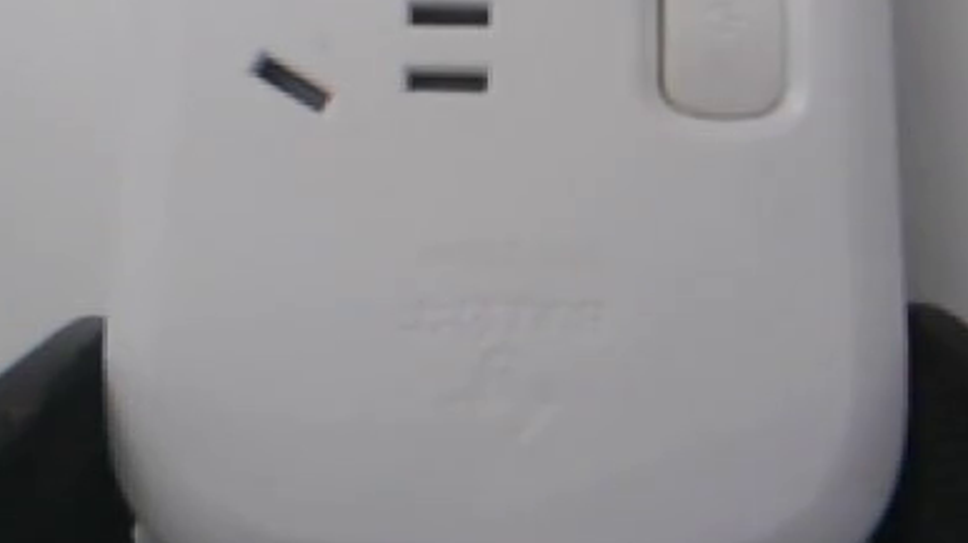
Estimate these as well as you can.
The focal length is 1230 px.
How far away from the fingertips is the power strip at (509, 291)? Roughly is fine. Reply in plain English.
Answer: The straight-line distance between the gripper tips and the power strip at (509, 291) is 1 in.
